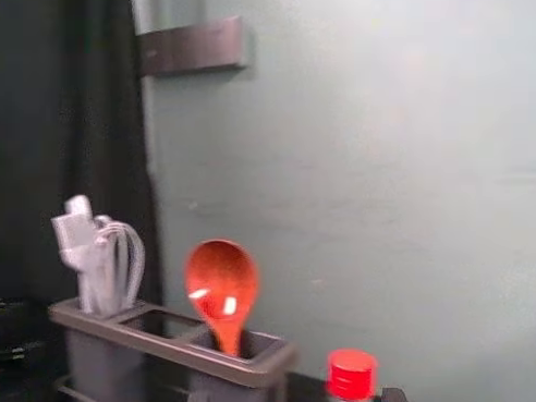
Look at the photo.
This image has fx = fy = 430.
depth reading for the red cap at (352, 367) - 27.5 cm.
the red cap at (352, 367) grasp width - 3.0 cm.
